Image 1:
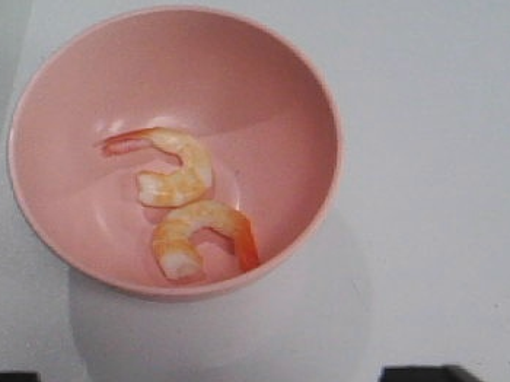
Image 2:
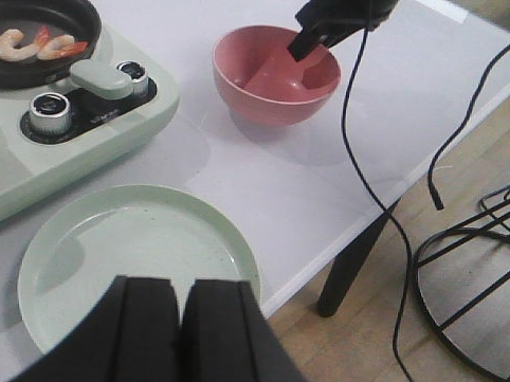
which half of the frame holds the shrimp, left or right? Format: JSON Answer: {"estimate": "left"}
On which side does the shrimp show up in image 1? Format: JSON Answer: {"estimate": "left"}
